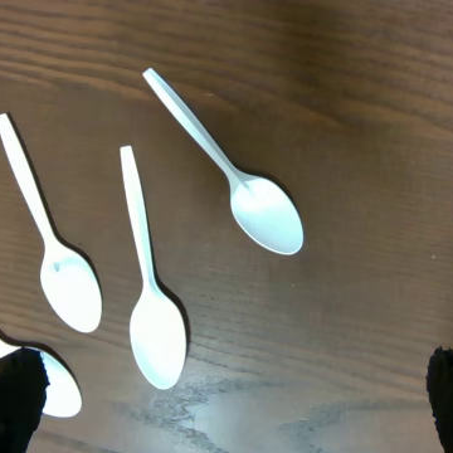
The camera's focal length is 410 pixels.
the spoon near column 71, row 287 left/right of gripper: left
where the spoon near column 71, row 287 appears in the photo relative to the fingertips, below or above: above
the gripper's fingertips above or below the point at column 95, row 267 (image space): below
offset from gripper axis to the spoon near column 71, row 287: 112 mm left; 91 mm down
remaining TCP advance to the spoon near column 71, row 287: 167 mm
